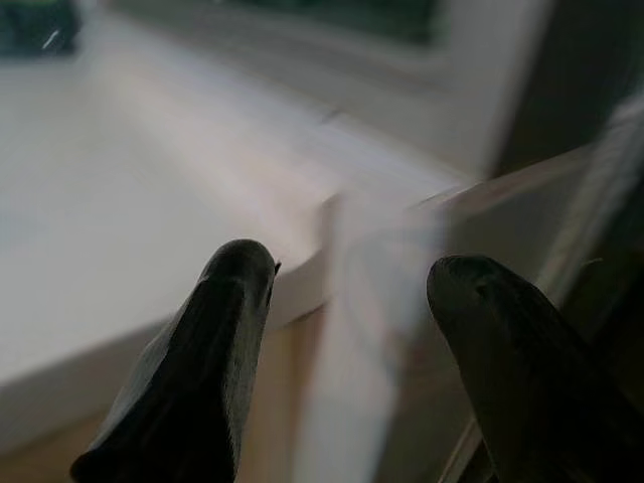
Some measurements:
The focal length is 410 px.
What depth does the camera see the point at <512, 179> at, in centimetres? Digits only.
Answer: 14.6
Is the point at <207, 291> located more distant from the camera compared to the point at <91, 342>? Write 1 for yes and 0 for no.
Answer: 0
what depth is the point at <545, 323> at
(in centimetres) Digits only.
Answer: 6.9
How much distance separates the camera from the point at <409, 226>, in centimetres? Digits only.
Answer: 15.4
